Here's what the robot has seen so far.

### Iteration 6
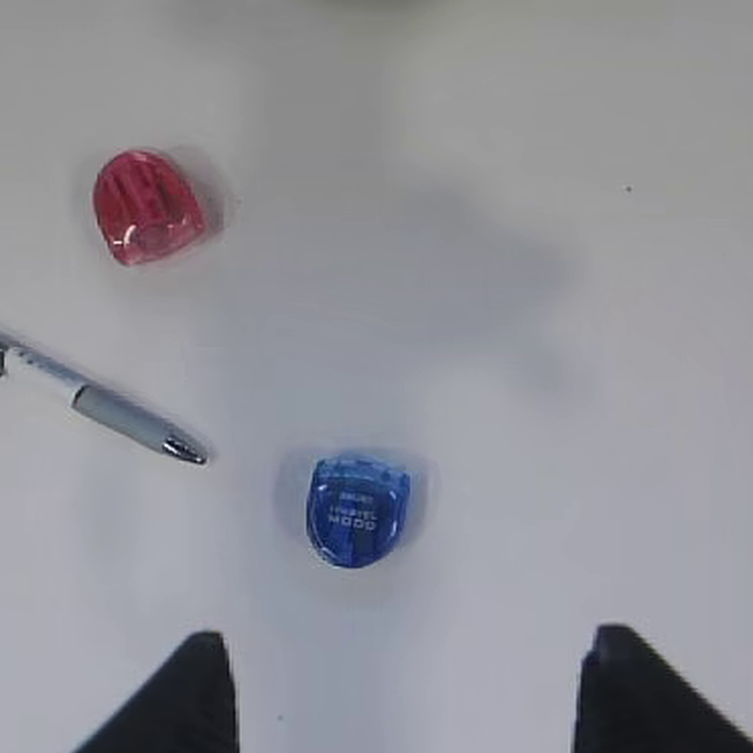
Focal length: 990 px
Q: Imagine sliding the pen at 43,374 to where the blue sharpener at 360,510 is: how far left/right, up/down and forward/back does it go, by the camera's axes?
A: right by 0.126 m, then down by 0.052 m, then back by 0.025 m
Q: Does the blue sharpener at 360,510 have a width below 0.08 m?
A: yes
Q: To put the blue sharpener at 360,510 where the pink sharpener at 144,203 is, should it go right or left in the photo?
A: left
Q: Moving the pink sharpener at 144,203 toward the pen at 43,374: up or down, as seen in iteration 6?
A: down

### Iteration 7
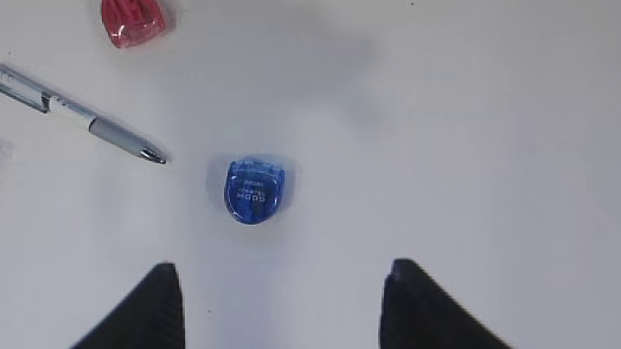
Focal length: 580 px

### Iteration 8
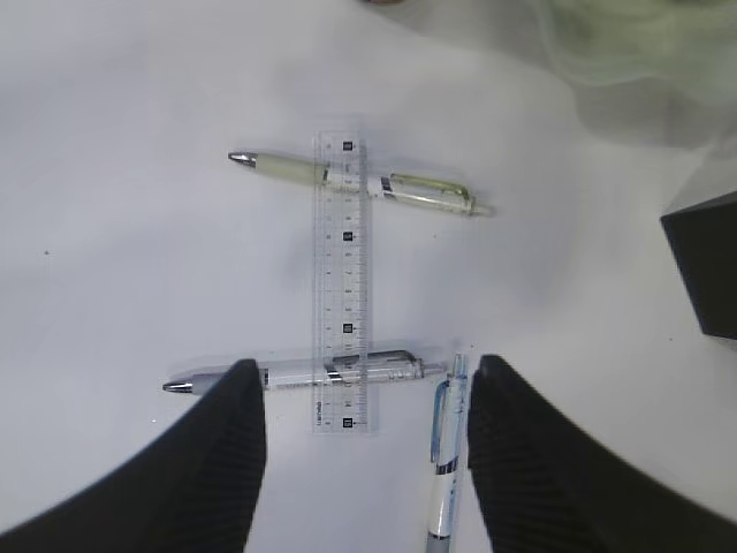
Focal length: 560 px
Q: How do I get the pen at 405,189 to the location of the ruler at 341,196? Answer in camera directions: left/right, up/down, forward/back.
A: left by 0.036 m, then down by 0.003 m, then forward by 0.004 m
